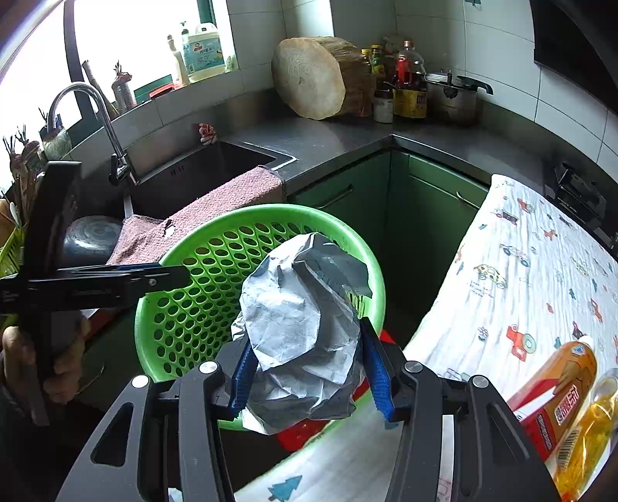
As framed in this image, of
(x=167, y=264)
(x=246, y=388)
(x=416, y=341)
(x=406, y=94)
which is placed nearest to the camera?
(x=246, y=388)

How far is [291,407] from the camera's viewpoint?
0.282 ft

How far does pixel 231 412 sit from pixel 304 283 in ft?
0.175

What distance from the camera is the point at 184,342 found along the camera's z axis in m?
0.274

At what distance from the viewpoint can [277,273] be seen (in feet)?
0.317

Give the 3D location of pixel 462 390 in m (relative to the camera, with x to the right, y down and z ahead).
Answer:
(0.055, 0.046, 0.063)

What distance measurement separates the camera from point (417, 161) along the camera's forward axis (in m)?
0.545

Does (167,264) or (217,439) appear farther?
(167,264)

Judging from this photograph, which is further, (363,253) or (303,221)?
(303,221)

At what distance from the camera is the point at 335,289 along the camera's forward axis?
0.325 ft

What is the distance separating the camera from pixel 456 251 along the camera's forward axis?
0.600m

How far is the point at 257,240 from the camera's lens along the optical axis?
0.338 metres

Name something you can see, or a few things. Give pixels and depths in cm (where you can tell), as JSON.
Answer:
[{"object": "yellow bottle", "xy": [591, 436]}, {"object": "crumpled grey-white paper ball", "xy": [301, 328], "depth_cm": 8.8}, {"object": "orange bottle", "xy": [560, 386]}, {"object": "patterned cloth", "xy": [522, 270]}]

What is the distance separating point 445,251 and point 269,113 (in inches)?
31.22

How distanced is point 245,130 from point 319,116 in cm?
24.6

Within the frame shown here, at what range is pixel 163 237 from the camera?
34.5 cm

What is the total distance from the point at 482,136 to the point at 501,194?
47.4 cm

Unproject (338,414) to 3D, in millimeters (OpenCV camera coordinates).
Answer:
(14, 72, 96)
